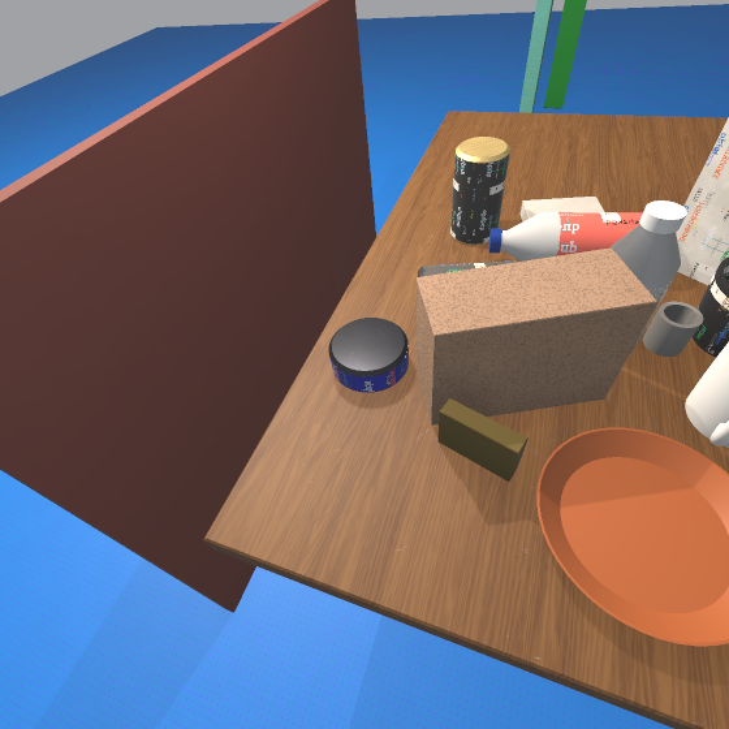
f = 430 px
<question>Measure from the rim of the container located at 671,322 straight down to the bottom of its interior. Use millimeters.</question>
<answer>35 millimetres</answer>
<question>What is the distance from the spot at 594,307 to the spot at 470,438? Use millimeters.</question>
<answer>141 millimetres</answer>
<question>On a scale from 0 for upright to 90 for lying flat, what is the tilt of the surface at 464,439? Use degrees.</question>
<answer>0°</answer>
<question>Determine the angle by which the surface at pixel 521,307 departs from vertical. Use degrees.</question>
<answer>90°</answer>
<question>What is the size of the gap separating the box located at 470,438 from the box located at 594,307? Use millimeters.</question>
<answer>6 millimetres</answer>
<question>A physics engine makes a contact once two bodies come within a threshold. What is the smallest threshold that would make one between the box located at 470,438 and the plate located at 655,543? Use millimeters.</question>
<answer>19 millimetres</answer>
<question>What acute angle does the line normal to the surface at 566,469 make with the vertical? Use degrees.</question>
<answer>36°</answer>
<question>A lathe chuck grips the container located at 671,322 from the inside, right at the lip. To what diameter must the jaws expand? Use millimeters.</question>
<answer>29 millimetres</answer>
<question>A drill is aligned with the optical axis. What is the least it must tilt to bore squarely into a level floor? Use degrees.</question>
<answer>41°</answer>
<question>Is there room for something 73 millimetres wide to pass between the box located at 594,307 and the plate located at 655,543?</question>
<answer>No</answer>
